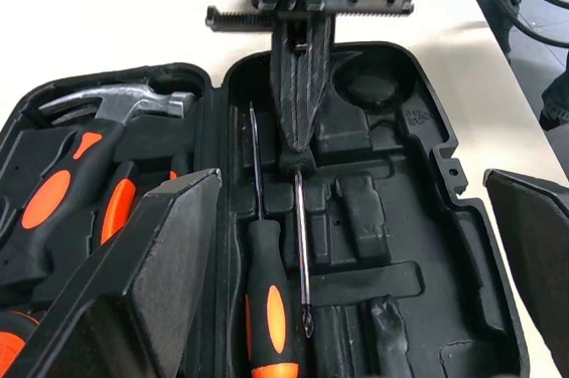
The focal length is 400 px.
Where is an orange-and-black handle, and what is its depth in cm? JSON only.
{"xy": [70, 186], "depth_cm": 21.6}
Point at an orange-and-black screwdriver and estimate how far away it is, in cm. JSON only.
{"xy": [269, 322], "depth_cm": 18.3}
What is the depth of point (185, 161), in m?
0.233
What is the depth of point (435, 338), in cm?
18.9
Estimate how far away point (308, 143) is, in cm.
22.8
